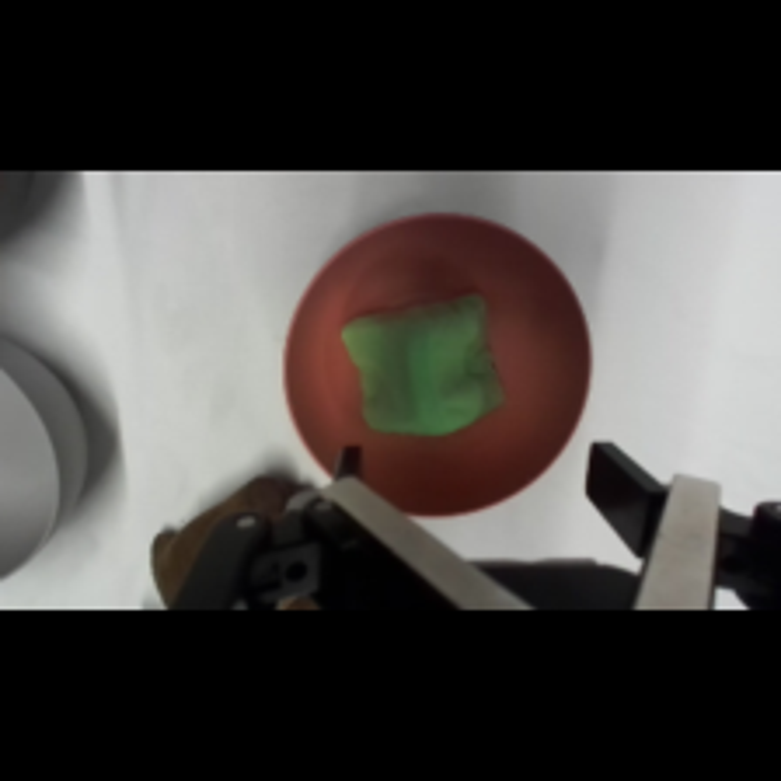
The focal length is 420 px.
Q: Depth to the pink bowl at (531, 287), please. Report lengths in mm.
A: Roughly 242 millimetres.
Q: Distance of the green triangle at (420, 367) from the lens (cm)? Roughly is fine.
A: It's 25 centimetres away.
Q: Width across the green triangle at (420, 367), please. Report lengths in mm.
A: Probably around 81 millimetres.
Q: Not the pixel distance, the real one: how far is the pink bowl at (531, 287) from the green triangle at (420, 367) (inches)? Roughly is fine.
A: approx 3 inches
